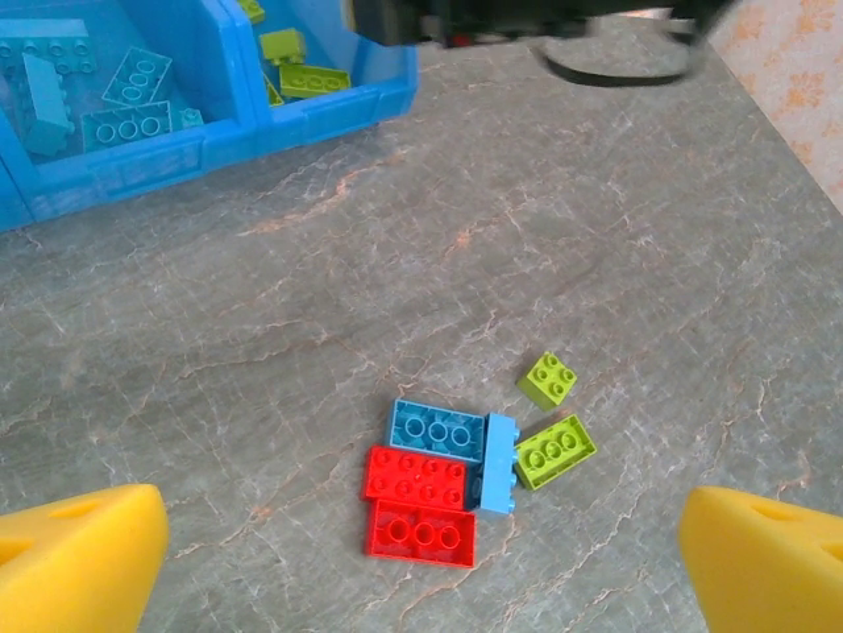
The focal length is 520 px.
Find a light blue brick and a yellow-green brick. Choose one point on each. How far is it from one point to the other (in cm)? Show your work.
Light blue brick: pixel (107, 128), depth: about 36.6 cm
Yellow-green brick: pixel (548, 381), depth: about 39.0 cm
Gap in the image plane: about 36.8 cm
Depth gap = 39.0 - 36.6 = 2.4 cm
Total distance = sqrt(gap in the image plane^2 + depth gap^2) = sqrt(36.8^2 + 2.4^2) = 36.9 cm
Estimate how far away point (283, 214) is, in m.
0.411
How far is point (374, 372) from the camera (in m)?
0.372
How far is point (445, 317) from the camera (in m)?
0.412
